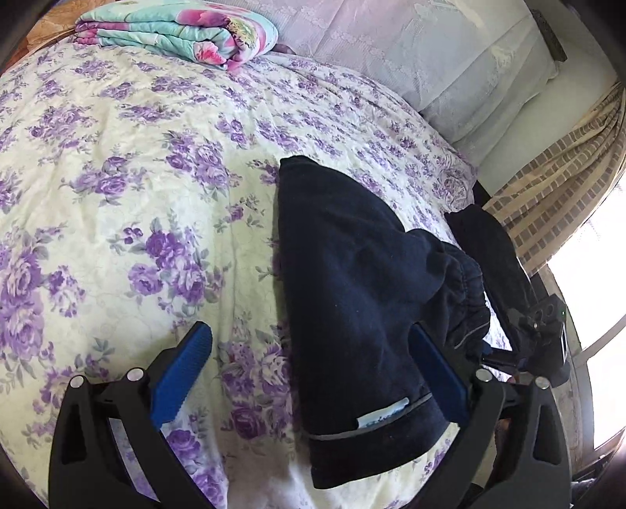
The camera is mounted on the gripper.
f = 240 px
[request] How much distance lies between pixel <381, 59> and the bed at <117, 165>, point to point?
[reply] approx. 0.842 m
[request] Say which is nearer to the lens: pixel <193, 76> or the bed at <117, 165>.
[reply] the bed at <117, 165>
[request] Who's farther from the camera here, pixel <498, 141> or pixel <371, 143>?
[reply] pixel <498, 141>
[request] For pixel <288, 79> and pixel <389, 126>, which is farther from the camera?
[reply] pixel <389, 126>
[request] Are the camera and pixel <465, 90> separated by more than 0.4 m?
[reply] yes
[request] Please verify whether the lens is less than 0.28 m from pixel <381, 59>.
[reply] no
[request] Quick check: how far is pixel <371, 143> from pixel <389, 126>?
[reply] approx. 0.211 m
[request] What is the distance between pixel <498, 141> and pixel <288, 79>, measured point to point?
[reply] approx. 0.996 m
